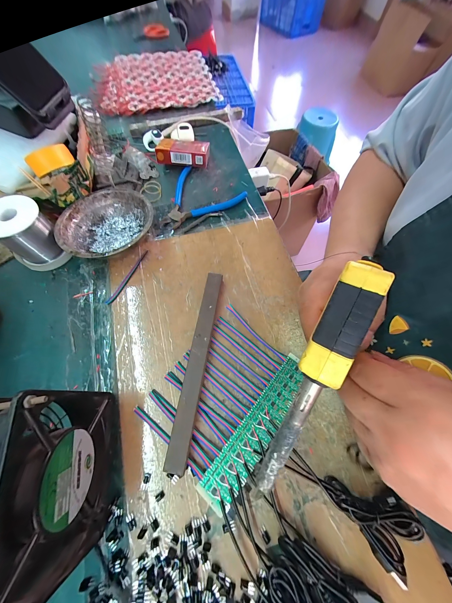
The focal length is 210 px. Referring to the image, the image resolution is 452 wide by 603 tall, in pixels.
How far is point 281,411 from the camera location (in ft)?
0.732

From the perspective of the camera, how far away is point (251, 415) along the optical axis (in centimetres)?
22.3

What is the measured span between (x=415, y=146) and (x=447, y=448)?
11.51 inches

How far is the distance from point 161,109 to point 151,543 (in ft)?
2.284

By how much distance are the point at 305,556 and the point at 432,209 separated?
1.029 ft

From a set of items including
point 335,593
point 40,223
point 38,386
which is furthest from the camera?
point 40,223

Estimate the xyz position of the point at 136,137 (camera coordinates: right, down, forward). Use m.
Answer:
(-0.178, -0.328, 0.421)

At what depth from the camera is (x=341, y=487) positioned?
0.642ft

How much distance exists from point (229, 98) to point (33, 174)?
155.4 cm

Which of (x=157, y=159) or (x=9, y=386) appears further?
(x=157, y=159)

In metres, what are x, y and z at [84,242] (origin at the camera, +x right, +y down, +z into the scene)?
(-0.208, -0.087, 0.309)

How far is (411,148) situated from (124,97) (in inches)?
22.60

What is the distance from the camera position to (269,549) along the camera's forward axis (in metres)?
0.184

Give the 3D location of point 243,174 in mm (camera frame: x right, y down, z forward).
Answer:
(32, -237, 393)

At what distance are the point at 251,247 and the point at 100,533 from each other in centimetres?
35.2

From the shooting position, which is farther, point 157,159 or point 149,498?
point 157,159

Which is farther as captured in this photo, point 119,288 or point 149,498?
point 119,288

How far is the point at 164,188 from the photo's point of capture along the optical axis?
15.07 inches

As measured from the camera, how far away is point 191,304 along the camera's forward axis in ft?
0.917

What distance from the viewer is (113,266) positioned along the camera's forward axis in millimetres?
300

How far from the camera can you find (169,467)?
19.1cm

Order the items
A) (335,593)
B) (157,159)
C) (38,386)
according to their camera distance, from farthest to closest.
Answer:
1. (157,159)
2. (38,386)
3. (335,593)

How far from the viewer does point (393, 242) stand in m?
0.218
